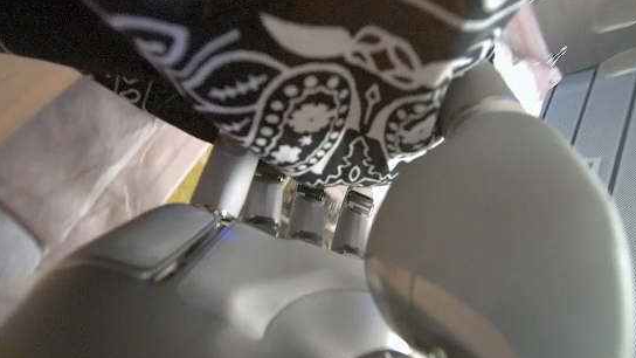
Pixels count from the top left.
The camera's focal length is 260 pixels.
The surface at column 34, row 225 appears at a camera distance of 34 centimeters.
Depth-wise, the surface at column 533, row 6 exceeds the surface at column 64, row 225 by 109 centimeters.
Measured from the camera, the surface at column 154, row 170 is 38 centimeters away.
The range from the camera to the surface at column 593, row 80 is 148 centimeters.
